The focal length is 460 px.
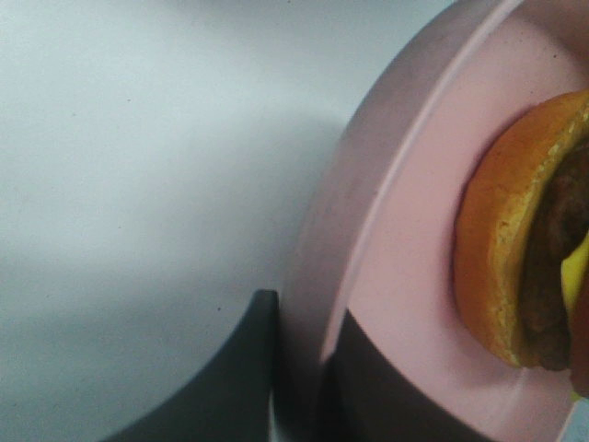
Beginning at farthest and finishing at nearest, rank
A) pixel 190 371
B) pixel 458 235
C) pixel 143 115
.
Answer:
pixel 190 371
pixel 143 115
pixel 458 235

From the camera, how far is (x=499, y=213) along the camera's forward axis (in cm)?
13.8

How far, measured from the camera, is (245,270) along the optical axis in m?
0.26

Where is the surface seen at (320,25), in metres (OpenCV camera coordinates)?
(0.015, -0.103, 0.267)

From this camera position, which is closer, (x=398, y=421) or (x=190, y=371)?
(x=398, y=421)

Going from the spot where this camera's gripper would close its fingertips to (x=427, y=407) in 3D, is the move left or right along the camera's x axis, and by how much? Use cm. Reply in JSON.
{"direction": "right", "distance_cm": 2.0}

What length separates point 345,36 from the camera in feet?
0.92

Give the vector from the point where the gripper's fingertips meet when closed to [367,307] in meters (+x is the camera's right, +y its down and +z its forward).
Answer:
(0.021, -0.002, 0.011)

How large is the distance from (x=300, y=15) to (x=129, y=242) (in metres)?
0.15

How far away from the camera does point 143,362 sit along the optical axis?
22.6 centimetres

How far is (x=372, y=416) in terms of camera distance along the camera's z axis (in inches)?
2.63

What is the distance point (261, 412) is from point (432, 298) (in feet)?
0.32

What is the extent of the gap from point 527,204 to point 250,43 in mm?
162

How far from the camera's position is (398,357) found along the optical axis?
144 mm

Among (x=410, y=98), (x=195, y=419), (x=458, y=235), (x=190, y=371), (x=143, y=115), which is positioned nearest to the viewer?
(x=195, y=419)

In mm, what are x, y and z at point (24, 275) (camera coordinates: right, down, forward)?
(-110, 29, 189)

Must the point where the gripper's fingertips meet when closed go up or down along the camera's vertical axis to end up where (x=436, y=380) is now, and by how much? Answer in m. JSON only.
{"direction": "down", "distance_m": 0.029}

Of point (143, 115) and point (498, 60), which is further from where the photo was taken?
point (143, 115)

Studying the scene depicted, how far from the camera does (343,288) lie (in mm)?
82

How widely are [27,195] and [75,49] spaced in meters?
0.06

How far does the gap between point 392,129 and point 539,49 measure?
87 mm

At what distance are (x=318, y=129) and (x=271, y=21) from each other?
0.216 ft

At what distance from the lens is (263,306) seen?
0.344 ft

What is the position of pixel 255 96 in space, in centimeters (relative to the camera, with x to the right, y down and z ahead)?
(-2.1, -5.7, 24.6)

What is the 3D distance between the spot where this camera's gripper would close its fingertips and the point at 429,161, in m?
0.06

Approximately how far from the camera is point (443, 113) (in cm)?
13.4

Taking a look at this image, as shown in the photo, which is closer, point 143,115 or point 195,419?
point 195,419
